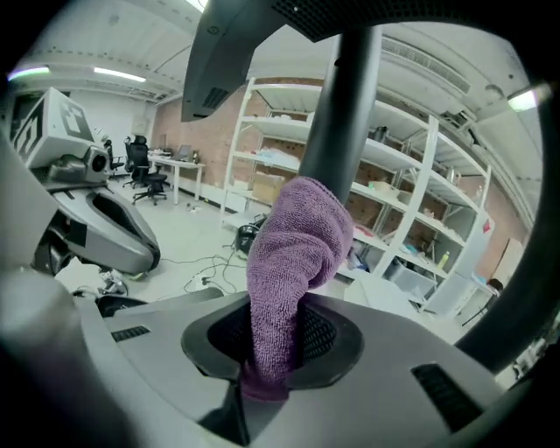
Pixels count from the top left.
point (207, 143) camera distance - 2.24 metres
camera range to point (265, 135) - 1.78 metres
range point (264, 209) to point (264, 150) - 0.98 metres
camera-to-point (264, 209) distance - 2.14 metres
